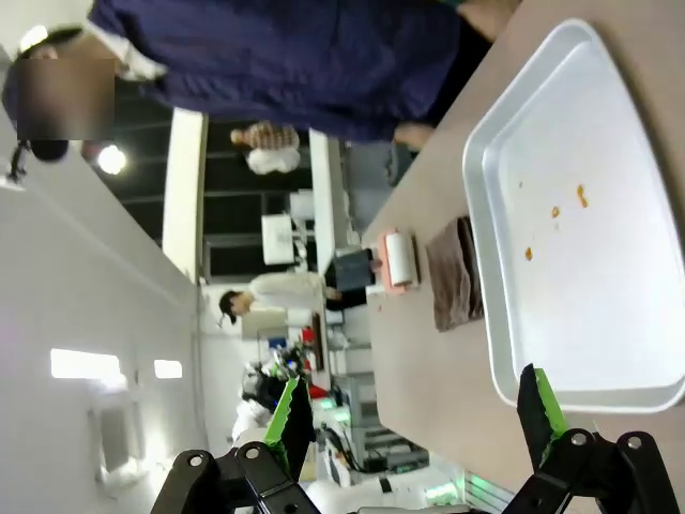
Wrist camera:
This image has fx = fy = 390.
Q1. Next, the distance between pixel column 415, row 269 and pixel column 624, row 352. Answer in metres. Return JSON.
A1. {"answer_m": 0.529}

Q2. How far into the scene is pixel column 607, row 140, counting from the camera? Answer in metres. Return JSON.
A2. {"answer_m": 0.278}

Q3. From this vantage point, how far off is pixel column 115, row 237? Answer in metres. Return JSON.
A3. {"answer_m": 2.977}

Q4. Pixel column 142, row 284 is how far from the camera? Answer in metres. Return JSON.
A4. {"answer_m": 3.573}

Q5. What's the camera depth reading for pixel column 415, row 269? Answer in metres. Return JSON.
A5. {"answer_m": 0.785}

Q6. I need to know which of pixel column 143, row 336 and pixel column 402, row 350 is farther from the camera. Return JSON.
A6. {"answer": "pixel column 143, row 336"}

Q7. Give me the depth of pixel column 624, row 352. Answer in metres. Return JSON.
A7. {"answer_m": 0.269}

